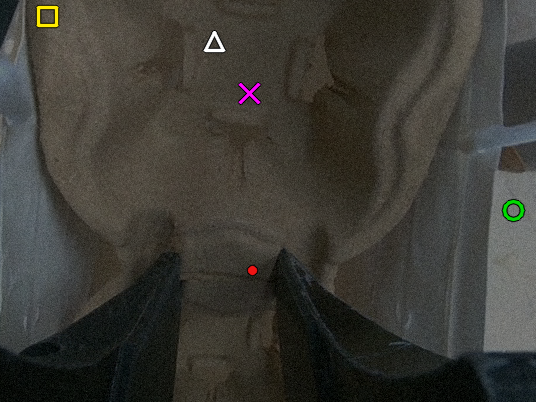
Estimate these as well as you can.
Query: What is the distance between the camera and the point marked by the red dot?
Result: approximately 14.0cm
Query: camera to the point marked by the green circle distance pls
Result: approximately 50.5cm
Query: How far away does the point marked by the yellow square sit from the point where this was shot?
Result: approximately 10.4cm
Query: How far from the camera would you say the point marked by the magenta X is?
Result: approximately 14.1cm
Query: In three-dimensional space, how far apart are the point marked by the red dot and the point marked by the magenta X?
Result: approximately 5.4cm
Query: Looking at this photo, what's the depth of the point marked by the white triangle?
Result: approximately 13.4cm
